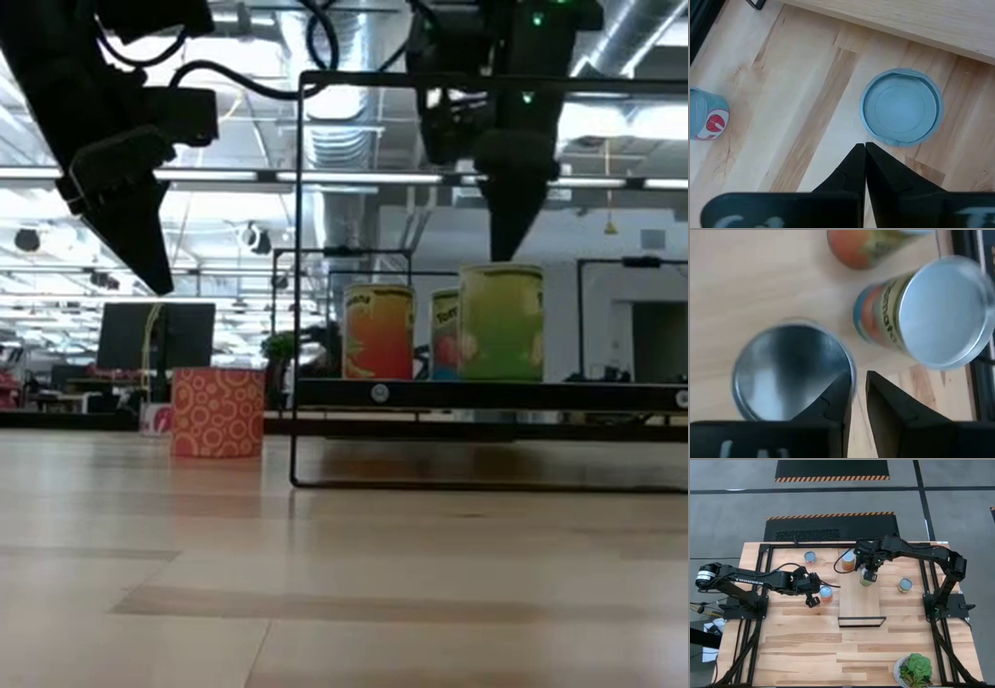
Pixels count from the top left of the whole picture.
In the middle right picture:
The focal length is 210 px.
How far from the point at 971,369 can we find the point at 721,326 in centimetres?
32.3

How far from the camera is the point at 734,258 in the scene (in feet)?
0.61

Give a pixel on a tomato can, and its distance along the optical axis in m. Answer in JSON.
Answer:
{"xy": [933, 308], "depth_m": 0.121}

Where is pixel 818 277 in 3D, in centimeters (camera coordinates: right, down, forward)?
(-2.3, -6.5, 20.2)

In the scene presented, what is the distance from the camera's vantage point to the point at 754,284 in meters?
0.19

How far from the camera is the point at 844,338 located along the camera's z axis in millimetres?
215

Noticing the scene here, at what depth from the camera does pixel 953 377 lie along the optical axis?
295mm

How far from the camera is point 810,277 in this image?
200 millimetres

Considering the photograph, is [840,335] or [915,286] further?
[840,335]

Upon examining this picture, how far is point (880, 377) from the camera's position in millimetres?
95

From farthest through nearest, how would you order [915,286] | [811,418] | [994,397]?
1. [994,397]
2. [915,286]
3. [811,418]

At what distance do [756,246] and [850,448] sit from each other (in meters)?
0.26

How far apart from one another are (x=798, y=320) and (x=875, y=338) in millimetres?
81

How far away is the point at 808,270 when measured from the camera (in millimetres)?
199

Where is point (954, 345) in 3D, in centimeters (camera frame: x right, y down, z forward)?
(6.8, 0.1, 12.5)

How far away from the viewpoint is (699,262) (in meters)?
0.18

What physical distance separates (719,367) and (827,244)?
0.16 meters

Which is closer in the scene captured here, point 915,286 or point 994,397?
point 915,286
